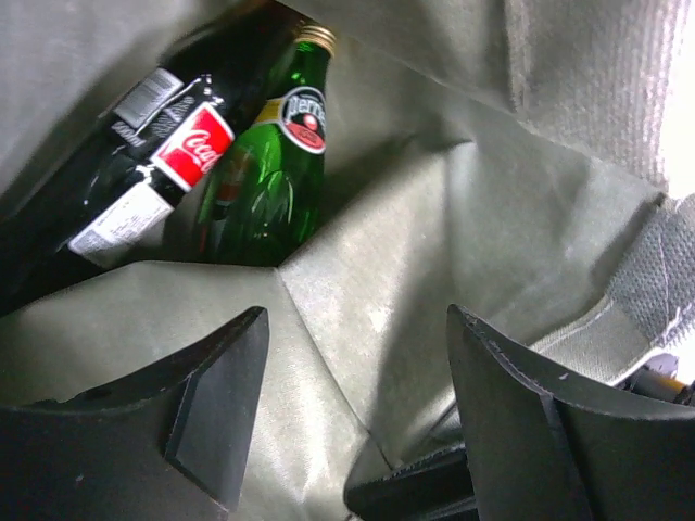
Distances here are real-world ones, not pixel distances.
From the point at column 87, row 70 to the point at column 200, row 37 it is eight centimetres.
As far as I can tell, the point at column 264, row 155 is twenty-six centimetres from the camera.
As far as I can tell, the point at column 227, row 152 is twenty-six centimetres from the camera.
In this image, the depth of the point at column 383, row 497 is roughly twenty-one centimetres.
Relative to the camera, the point at column 319, row 124 sits at a depth of twenty-eight centimetres.
From the lens, the point at column 248, row 155 is about twenty-six centimetres away.
The segment joining the point at column 227, row 152 and the point at column 383, row 497 has a length of twenty-two centimetres.
The picture puts the point at column 200, row 37 at a depth of twenty-four centimetres.
